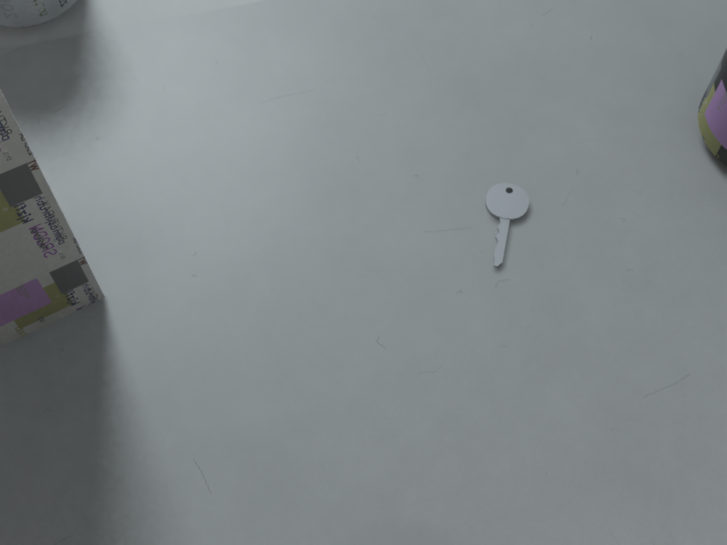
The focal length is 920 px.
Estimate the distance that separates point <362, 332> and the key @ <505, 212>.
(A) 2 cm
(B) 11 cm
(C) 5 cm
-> B
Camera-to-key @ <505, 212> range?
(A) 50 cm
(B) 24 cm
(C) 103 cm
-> A
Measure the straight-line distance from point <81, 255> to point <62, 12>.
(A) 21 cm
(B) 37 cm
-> A
